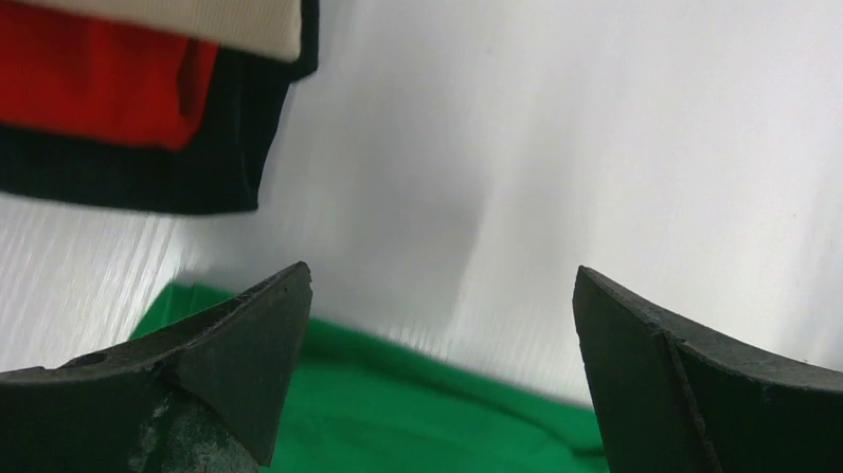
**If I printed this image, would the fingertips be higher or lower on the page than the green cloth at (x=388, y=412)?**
Higher.

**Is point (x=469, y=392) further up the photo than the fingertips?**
No.

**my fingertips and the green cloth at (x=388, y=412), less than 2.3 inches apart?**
No.

